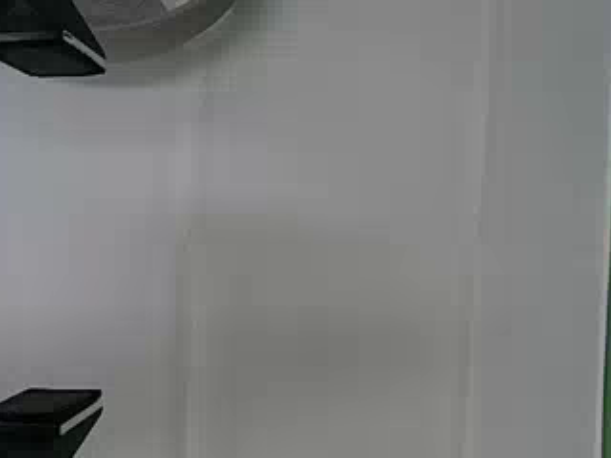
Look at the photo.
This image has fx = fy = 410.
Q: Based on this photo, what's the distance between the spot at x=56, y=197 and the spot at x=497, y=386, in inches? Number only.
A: 17.7
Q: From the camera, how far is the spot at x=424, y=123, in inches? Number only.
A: 15.6
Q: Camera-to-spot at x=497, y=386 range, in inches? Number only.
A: 17.1
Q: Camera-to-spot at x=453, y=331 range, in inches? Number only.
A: 16.2
